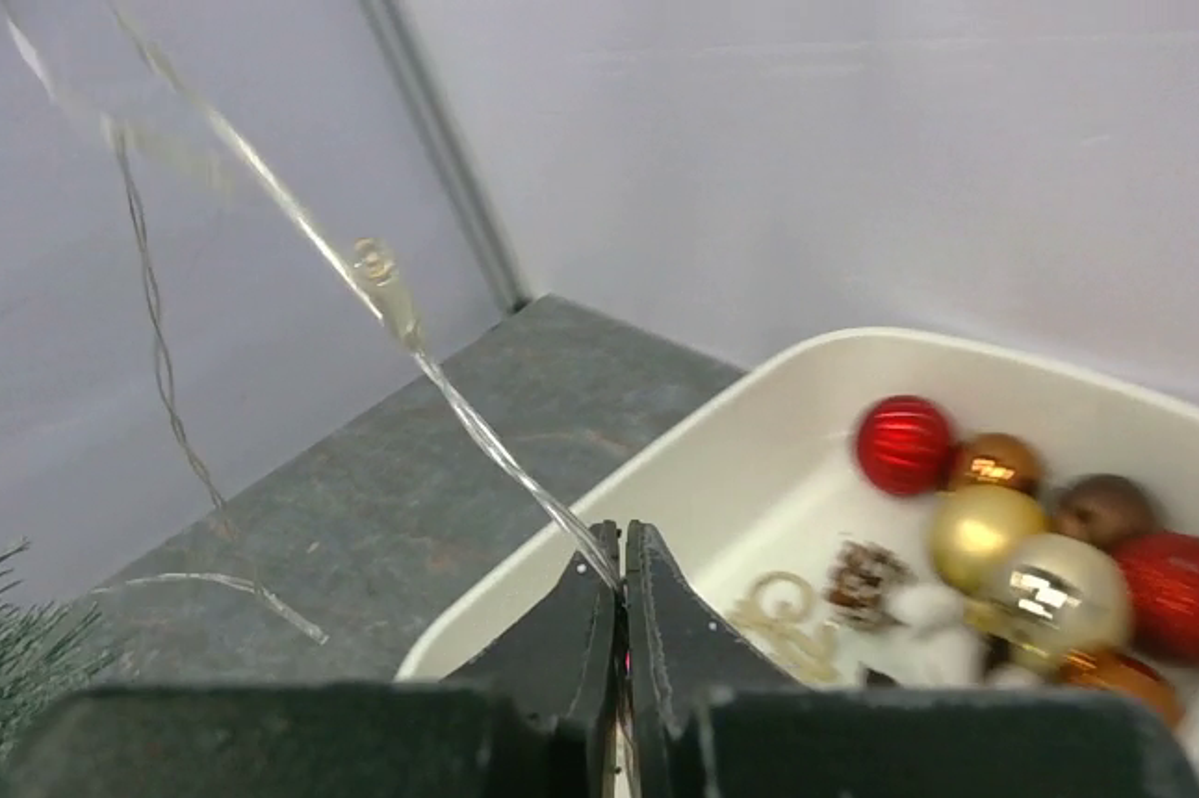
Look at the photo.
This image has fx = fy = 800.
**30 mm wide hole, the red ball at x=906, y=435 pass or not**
No.

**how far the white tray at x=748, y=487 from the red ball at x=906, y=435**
95 mm.

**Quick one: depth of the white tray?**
477 mm.

